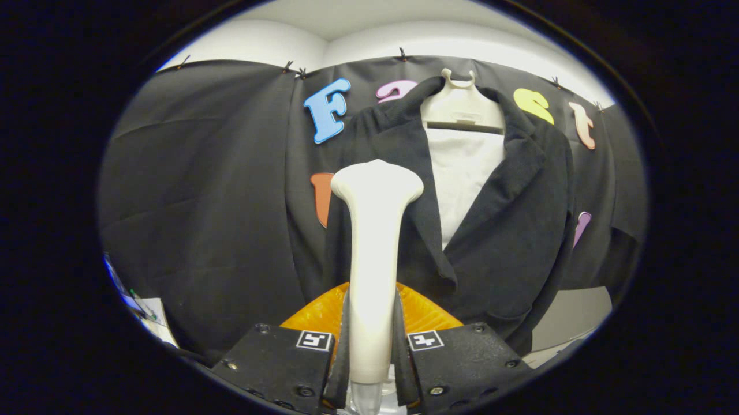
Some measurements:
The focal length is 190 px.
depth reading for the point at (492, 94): 0.202 meters.
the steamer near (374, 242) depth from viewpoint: 0.129 meters.
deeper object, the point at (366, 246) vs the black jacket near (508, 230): The black jacket near (508, 230).
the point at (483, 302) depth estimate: 0.217 meters.
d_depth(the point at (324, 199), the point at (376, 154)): 0.507 meters.
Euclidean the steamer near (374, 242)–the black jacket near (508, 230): 0.192 meters.
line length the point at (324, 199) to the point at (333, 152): 0.233 meters.
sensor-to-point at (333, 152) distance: 0.746 meters.
